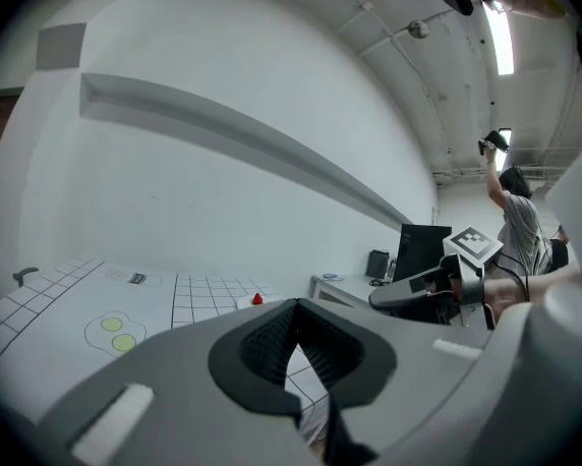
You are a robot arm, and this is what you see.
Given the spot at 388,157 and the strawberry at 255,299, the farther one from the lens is the spot at 388,157.
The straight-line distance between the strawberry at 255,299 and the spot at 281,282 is 407 mm.
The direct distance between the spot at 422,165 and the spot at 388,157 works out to 1864 mm.
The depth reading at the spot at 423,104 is 1322 mm.
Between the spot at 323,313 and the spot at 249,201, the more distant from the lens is the spot at 249,201.
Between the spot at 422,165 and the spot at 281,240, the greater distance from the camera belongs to the spot at 422,165.
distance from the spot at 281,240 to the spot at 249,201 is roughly 269 mm
